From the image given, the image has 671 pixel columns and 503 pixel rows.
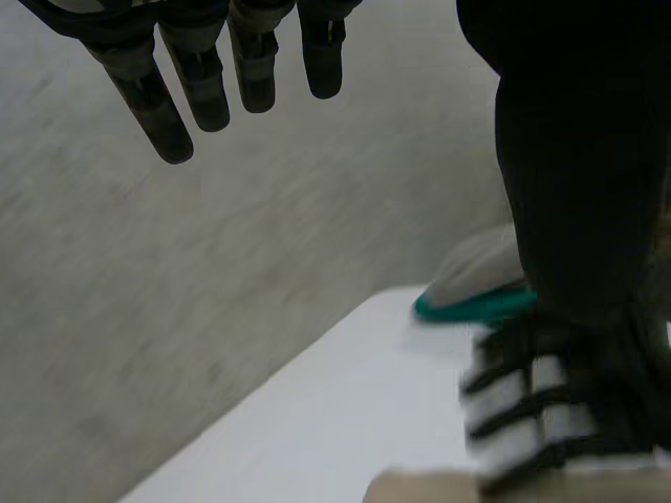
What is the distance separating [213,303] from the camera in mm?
705

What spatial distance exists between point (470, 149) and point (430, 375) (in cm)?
112.3

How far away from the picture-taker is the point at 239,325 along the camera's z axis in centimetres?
73.2

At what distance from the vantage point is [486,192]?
1.509m

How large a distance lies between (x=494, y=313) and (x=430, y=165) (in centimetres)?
76.8

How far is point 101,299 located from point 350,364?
15.22 inches

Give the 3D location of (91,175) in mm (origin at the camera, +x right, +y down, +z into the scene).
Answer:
(-360, -117, 601)

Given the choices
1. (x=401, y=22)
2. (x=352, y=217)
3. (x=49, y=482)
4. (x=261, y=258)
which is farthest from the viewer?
(x=401, y=22)

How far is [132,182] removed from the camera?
2.100ft

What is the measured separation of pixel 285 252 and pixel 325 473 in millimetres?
468

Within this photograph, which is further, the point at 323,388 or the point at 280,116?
the point at 280,116

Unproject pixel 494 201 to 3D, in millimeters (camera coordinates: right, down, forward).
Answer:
(592, -201, 1540)

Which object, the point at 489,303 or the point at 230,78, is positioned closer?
the point at 489,303

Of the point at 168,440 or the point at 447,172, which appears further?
the point at 447,172

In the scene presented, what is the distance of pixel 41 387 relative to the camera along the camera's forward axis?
52.3 centimetres

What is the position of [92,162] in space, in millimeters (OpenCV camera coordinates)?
(-361, -137, 605)

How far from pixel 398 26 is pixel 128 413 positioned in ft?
4.072

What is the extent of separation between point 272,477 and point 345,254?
551mm

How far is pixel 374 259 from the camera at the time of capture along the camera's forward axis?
1.015 meters

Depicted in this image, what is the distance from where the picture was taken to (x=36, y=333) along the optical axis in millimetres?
528

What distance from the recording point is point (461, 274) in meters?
0.608

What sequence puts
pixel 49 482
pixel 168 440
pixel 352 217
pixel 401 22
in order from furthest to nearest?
pixel 401 22 → pixel 352 217 → pixel 168 440 → pixel 49 482

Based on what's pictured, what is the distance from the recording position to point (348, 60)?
105.6cm
